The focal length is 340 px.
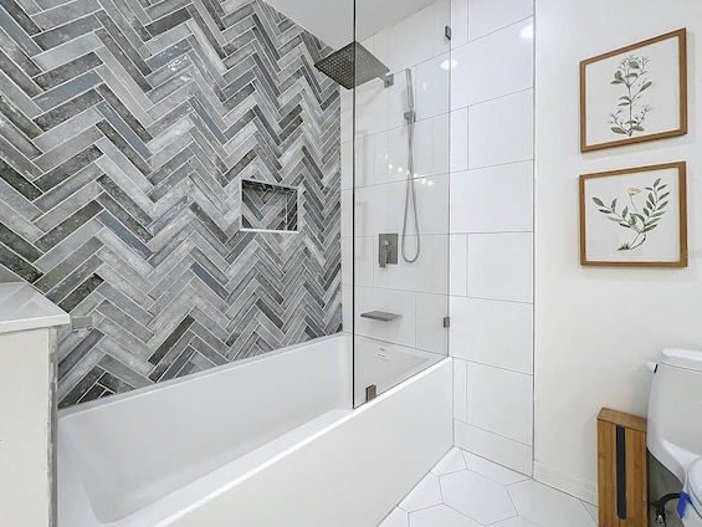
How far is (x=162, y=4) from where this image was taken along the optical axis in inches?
59.9

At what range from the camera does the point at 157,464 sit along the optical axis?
59.1 inches

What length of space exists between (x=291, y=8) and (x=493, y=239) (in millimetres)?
1876

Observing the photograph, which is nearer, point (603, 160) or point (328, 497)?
point (328, 497)

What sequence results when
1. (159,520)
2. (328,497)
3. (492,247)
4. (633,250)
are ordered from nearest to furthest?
(159,520) → (328,497) → (633,250) → (492,247)

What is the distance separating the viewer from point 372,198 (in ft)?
5.83

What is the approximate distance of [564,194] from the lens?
1701 millimetres

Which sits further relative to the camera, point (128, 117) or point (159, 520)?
point (128, 117)

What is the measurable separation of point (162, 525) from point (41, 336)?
1.76 ft

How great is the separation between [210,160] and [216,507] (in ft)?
4.96

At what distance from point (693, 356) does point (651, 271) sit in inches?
13.6

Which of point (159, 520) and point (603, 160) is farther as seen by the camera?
point (603, 160)

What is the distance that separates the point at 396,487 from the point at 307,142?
6.75 ft

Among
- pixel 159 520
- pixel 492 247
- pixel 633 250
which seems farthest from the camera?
pixel 492 247

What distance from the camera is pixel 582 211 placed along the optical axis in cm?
163

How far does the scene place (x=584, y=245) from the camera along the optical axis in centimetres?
163

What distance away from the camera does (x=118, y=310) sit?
1.45 meters

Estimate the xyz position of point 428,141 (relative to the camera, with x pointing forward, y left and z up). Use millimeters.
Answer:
(1956, -437, 708)

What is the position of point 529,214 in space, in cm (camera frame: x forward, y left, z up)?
(181, -93, 26)

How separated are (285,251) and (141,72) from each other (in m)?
1.19

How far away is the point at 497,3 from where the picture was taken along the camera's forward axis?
188 centimetres

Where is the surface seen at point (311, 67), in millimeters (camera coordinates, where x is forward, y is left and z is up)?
(2295, 281, 1359)

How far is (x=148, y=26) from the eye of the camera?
4.88 ft
